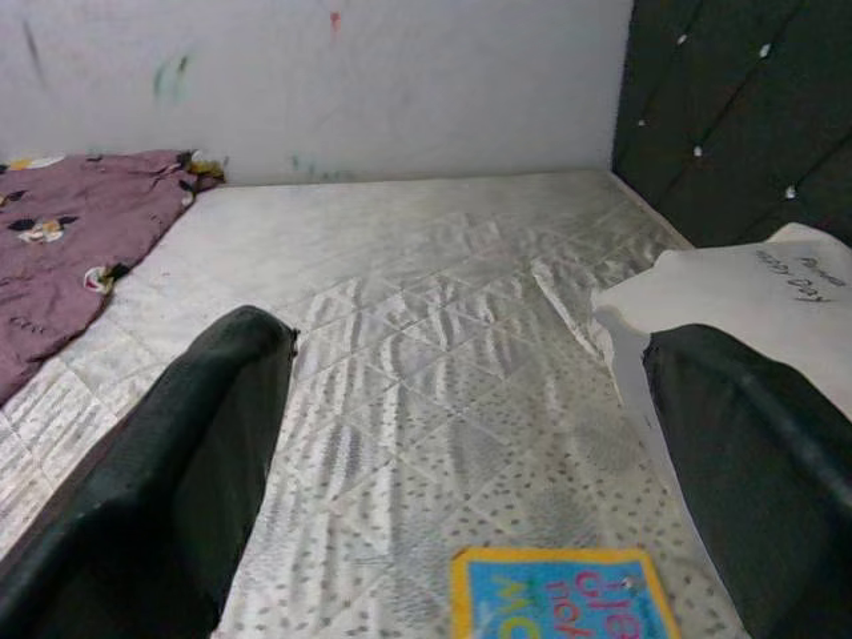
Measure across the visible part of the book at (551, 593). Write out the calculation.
Real size ≈ 18.8 cm
Edge pixels: (451, 593), (664, 593)
Size in the image = 664 - 451 = 213 px
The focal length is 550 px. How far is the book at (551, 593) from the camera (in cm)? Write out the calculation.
Depth = focal length · real size / size in the image = 550 · 18.8 / 213 = 48.5 cm
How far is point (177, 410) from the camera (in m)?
0.066
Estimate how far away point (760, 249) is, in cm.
69.9
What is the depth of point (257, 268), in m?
1.052
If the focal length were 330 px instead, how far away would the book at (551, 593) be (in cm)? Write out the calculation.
Depth = focal length · real size / size in the image = 330 · 18.8 / 213 = 29.1 cm
